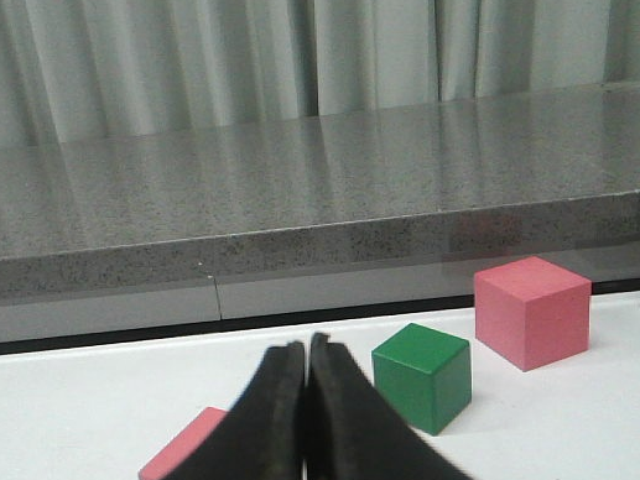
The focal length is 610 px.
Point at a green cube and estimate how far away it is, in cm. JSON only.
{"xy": [421, 364], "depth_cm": 39.7}
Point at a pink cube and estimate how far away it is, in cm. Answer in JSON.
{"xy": [531, 302], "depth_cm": 43.9}
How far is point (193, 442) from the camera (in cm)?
32.9
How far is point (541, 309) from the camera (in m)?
0.444
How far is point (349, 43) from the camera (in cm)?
113.7
